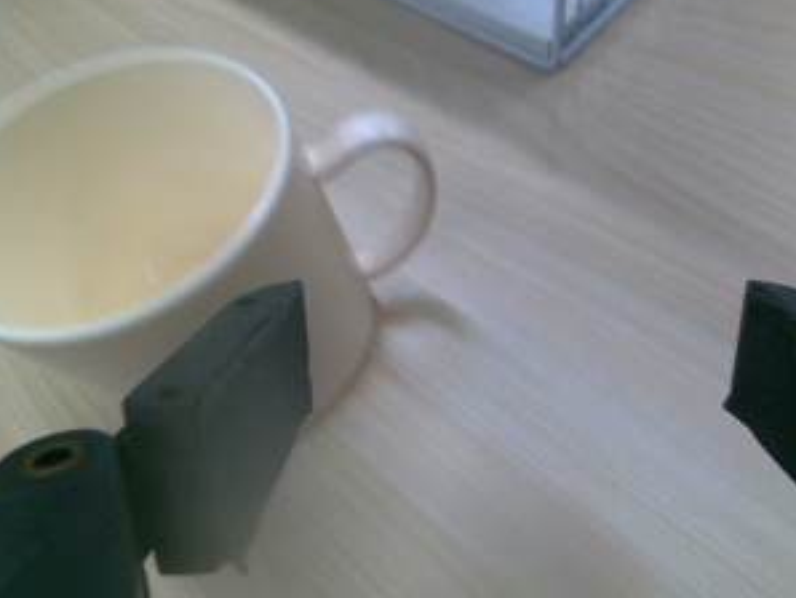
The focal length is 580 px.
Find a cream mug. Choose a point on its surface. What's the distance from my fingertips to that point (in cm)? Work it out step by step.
Where the fingertips would meet: at (517, 310), depth ≈ 11.2 cm
Cream mug: at (124, 201), depth ≈ 16.6 cm
Ahead = object depth − fingertip depth = 16.6 − 11.2 = 5.4 cm
Right of the fingertips ≈ -10.9 cm
Down from the fingertips ≈ -2.8 cm
Total distance = √(ahead² + right² + down²) = √(5.4² + (-10.9)² + (-2.8)²) = 12.5 cm
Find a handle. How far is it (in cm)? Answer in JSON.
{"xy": [372, 132], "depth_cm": 15.7}
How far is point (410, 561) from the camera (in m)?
0.170
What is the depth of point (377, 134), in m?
0.158
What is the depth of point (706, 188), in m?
0.228
